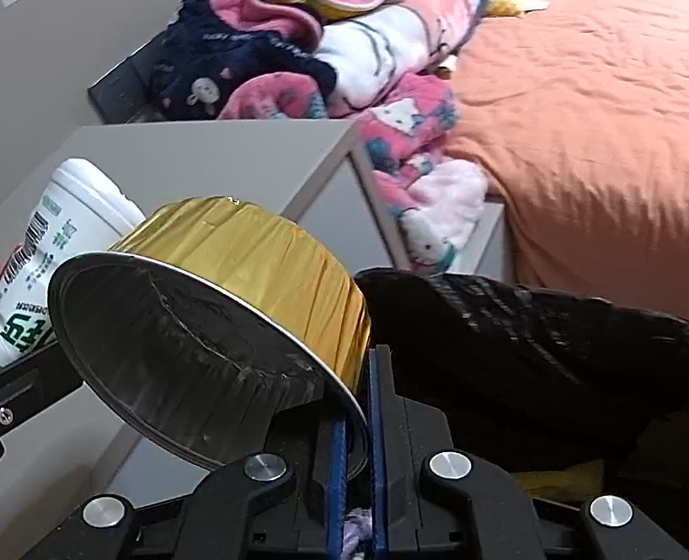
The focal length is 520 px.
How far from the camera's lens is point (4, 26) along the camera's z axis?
52.7 cm

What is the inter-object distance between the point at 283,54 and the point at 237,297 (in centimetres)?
59.0

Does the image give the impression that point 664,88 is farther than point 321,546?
Yes

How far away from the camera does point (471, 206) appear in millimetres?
714

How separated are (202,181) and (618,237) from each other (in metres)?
0.570

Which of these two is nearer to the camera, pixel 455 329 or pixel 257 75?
pixel 455 329

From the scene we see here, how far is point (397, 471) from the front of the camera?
0.082 m

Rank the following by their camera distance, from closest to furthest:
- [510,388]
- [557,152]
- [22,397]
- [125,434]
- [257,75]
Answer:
[22,397] → [125,434] → [510,388] → [257,75] → [557,152]

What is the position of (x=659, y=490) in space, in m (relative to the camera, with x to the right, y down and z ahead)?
(0.277, 0.195, 0.372)

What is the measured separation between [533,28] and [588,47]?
16.2cm

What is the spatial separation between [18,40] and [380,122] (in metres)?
0.537

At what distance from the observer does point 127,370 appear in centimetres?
13.2

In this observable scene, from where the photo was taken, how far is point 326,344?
0.099m

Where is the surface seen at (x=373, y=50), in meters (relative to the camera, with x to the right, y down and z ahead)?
(0.044, -0.354, 0.743)

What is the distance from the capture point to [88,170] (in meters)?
0.161

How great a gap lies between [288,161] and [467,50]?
0.770 meters

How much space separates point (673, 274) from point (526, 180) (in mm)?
266

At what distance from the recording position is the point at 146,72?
0.730 metres

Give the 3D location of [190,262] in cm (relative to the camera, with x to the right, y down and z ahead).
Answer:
(-2.8, -0.3, 9.2)

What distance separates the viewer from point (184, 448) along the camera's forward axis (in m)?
0.138

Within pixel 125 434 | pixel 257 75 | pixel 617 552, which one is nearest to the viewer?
pixel 617 552

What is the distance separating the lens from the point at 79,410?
0.947 ft

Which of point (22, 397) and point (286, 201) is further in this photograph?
point (286, 201)
